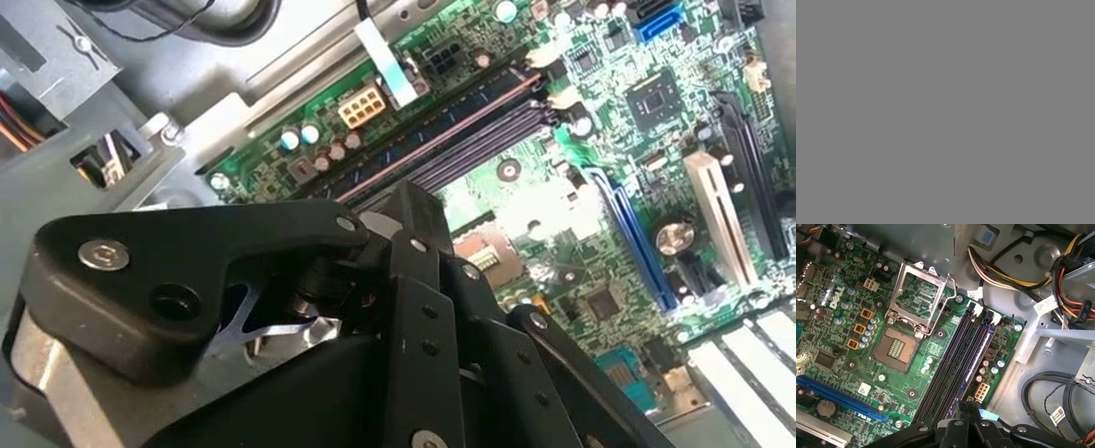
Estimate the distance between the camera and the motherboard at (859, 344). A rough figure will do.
Roughly 23 cm
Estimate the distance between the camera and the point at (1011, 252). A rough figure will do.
Roughly 24 cm
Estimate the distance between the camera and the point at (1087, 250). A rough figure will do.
Roughly 18 cm
